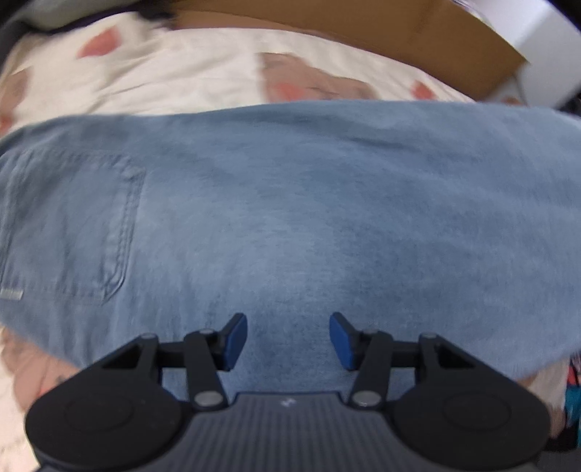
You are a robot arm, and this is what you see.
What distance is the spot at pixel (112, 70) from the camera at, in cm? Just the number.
25.5
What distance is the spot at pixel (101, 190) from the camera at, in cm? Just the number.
20.7
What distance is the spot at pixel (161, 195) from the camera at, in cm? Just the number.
21.7
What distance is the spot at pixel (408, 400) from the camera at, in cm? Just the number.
5.8
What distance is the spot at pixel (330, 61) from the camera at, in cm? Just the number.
37.8
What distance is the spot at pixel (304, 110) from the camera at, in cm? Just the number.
24.5
